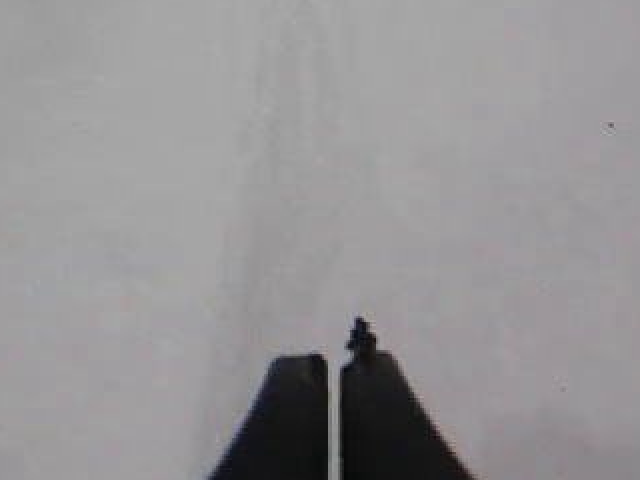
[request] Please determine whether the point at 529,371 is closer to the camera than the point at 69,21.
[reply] yes
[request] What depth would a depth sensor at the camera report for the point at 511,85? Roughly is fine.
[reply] 29cm
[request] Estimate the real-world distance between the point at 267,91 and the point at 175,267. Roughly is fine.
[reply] 7cm
